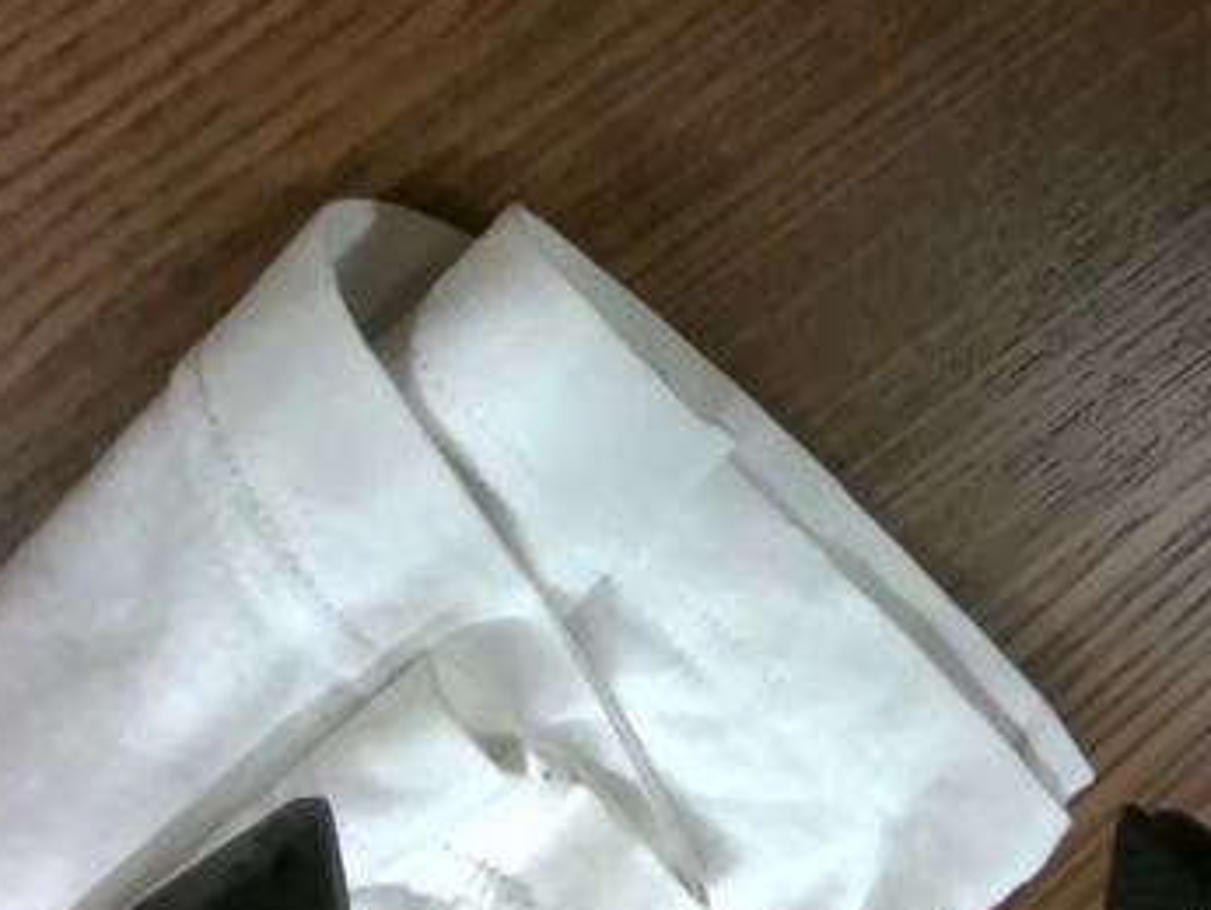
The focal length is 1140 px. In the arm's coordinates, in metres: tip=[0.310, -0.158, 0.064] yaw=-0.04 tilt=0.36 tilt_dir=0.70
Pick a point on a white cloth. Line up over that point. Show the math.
White cloth: at (456, 582)
Spot straight below the gripper: (619, 591)
Error right in the image ≈ -0.022 m
Error up in the image ≈ 0.005 m
Image right, in the arm's axes = (cos(yaw), sin(yaw)) = (cos(-0.04), sin(-0.04)) = (0.999, -0.040)
Image up, in the arm's axes = (-sin(yaw), cos(yaw)) = (0.040, 0.999)
Move = error right × image right + error up × image up = -0.022 × (0.999, -0.040) + 0.005 × (0.040, 0.999) = (-0.022, 0.006) m
Goal = tip + move = (0.310, -0.158) + (-0.022, 0.006) = (0.288, -0.152) m
Distance to move = √((-0.022)² + 0.006²) = 0.023 m
Lined up before moving (within 0.02 m)? 0.023 ≥ 0.02, so no
